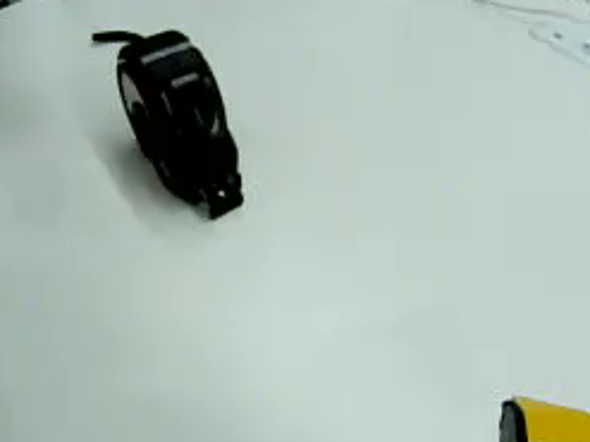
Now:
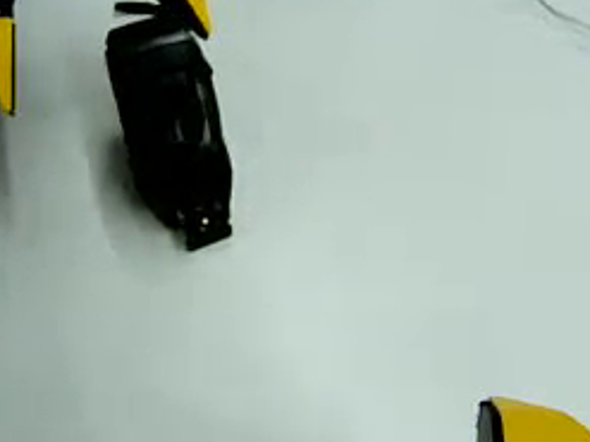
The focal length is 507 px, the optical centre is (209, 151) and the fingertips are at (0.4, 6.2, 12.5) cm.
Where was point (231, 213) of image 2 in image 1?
[241, 185]
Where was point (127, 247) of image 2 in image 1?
[157, 225]
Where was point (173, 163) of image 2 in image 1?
[191, 147]
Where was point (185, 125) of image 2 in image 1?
[202, 114]
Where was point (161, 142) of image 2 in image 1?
[172, 134]
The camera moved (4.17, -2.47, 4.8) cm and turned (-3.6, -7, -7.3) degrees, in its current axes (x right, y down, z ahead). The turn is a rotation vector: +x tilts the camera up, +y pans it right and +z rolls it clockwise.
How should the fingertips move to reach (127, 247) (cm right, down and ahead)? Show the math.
Same point in image 1: (157, 225)
Lens distortion: small
With the camera's turn undone = (157, 225) rotated by (3.6, 7, 7.3) degrees = (212, 189)
Parallax in x = 212 - 127 = 85 px
Pixels from centre = 212 - 209 = 3 px
Depth = (focal length * move right - pixels from centre * move ahead) / parallax = (507 * 4.17 - 3 * 4.8) / 85 = (2114.19 - 14.4) / 85 = 2099.79 / 85 = 24.7 cm
Right of the camera: about -4.1 cm
Down from the camera: about 4.8 cm
Offset = (right, down, depth) - fingertips = (-4.1, 4.8, 24.7) - (0.4, 6.2, 12.5) = (-4.5, -1.4, 12.2) cm
Between the fingers? no
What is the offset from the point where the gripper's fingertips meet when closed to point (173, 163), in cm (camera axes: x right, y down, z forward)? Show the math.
Same point in image 1: (191, 147)
Lens distortion: small
With the camera's turn undone = (191, 147) rotated by (3.6, 7, 7.3) degrees = (256, 117)
Parallax in x = 256 - 173 = 83 px
Pixels from centre = 256 - 209 = 47 px
Depth = (focal length * move right - pixels from centre * move ahead) / parallax = (507 * 4.17 - 47 * 4.8) / 83 = (2114.19 - 225.6) / 83 = 1888.59 / 83 = 22.8 cm
Right of the camera = (x - centre x) * depth / focal length = (173 - 209) * 22.8 / 507 = -1.6 cm
Down from the camera = (y - centre y) * depth / focal length = (163 - 151) * 22.8 / 507 = 0.5 cm
Offset = (right, down, depth) - fingertips = (-1.6, 0.5, 22.8) - (0.4, 6.2, 12.5) = (-2.0, -5.7, 10.3) cm
Between the fingers? no
